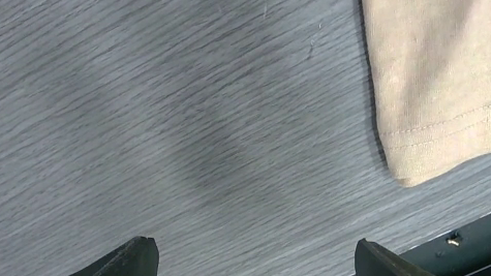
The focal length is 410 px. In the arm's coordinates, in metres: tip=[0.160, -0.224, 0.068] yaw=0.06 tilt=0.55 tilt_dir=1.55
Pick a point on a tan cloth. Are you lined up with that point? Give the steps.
Tan cloth: at (481, 35)
Where the gripper would land: (250, 198)
Error right in the image ≈ 0.097 m
Error up in the image ≈ 0.076 m
Image right, in the arm's axes = (cos(yaw), sin(yaw)) = (cos(0.06), sin(0.06)) = (0.998, 0.060)
Image up, in the arm's axes = (-sin(yaw), cos(yaw)) = (-0.060, 0.998)
Move = error right × image right + error up × image up = 0.097 × (0.998, 0.060) + 0.076 × (-0.060, 0.998) = (0.092, 0.082) m
Target = tip + move = (0.160, -0.224) + (0.092, 0.082) = (0.252, -0.142) m
Distance to move = √(0.092² + 0.082²) = 0.123 m
Lined up (within 0.02 m)? 0.123 ≥ 0.02, so no
